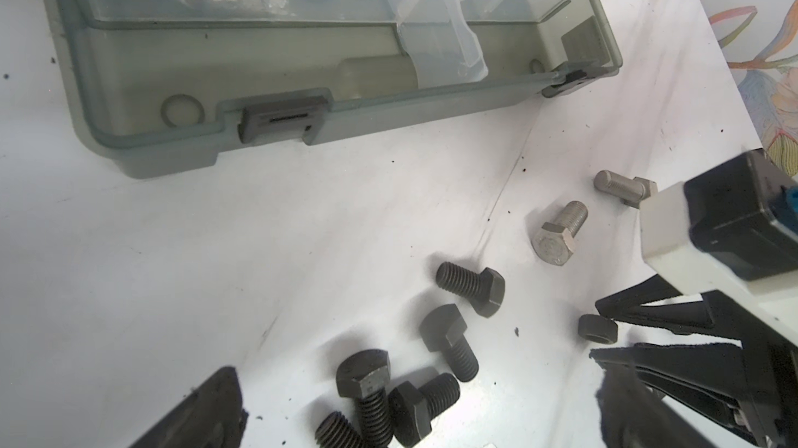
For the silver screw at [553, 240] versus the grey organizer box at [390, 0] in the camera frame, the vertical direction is down.
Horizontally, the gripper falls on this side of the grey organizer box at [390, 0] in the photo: right
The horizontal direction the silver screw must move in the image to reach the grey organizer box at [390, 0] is left.
